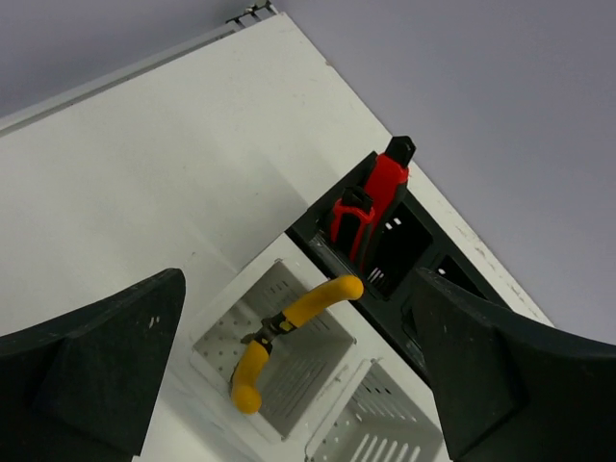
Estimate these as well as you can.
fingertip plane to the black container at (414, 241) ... 0.11 meters
